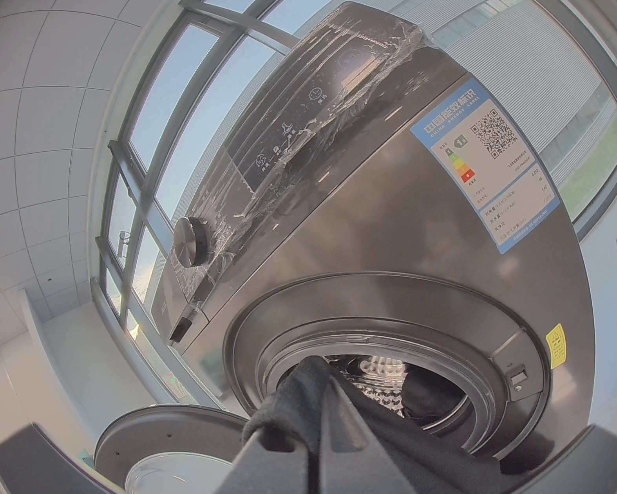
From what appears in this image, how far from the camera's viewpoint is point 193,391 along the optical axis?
186.8 centimetres

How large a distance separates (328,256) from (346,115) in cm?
10.8

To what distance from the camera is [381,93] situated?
0.118 meters

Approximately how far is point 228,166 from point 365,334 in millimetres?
209

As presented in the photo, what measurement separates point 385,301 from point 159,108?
2035 mm

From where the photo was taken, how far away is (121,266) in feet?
6.545

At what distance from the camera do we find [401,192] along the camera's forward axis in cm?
13.4

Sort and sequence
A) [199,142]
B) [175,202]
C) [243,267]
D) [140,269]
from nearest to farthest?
[243,267]
[199,142]
[175,202]
[140,269]

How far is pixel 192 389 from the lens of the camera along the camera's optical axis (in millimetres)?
1872

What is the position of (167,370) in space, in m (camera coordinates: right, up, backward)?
(-1.875, -1.588, -2.048)

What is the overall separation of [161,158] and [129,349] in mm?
3172

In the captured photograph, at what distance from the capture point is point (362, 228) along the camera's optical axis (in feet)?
0.495

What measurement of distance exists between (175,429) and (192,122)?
1.629 meters

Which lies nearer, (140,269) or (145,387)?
(140,269)

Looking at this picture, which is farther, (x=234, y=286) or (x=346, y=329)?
(x=234, y=286)

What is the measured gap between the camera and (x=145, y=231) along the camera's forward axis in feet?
5.232

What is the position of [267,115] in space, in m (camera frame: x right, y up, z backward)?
(-0.035, 0.113, -0.156)

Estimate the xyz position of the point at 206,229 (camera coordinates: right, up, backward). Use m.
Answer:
(-0.112, 0.020, -0.210)

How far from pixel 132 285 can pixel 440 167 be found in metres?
3.121

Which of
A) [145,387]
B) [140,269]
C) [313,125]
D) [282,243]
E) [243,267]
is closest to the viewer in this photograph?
[313,125]

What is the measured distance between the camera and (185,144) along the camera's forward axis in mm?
1253

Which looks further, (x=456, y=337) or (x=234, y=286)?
(x=234, y=286)

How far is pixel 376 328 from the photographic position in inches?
6.95
